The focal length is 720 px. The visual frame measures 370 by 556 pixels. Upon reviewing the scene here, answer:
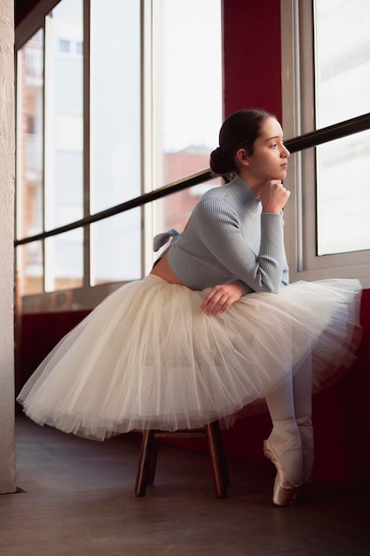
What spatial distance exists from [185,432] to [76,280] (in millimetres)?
2598

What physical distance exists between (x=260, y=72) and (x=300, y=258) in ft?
2.20

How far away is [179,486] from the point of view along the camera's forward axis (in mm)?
2043

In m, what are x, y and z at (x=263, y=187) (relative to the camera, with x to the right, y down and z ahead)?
(0.21, -0.24, 1.89)

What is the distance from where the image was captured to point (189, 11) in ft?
10.3

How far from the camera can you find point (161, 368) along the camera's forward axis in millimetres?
1706

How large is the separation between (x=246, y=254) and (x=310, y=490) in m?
0.69

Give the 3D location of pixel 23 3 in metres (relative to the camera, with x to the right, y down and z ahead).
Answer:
(-1.13, -1.92, 5.00)

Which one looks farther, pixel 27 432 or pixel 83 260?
pixel 83 260

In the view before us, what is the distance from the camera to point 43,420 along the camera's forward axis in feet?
5.92

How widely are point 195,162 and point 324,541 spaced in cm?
200

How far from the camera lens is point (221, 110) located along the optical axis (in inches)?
112

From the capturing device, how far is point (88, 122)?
403 cm

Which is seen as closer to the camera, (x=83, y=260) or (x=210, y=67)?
(x=210, y=67)

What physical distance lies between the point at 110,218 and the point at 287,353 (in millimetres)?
2330

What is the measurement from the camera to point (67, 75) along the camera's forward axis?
459 cm

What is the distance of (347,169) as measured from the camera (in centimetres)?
215

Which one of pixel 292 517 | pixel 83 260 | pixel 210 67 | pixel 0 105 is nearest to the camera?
pixel 292 517

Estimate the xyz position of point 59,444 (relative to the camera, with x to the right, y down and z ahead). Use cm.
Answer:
(-51, 67, 289)

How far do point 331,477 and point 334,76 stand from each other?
1.20m

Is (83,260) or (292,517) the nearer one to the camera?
(292,517)

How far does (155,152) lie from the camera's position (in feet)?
11.2

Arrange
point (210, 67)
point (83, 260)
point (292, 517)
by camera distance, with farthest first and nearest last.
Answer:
point (83, 260) > point (210, 67) > point (292, 517)
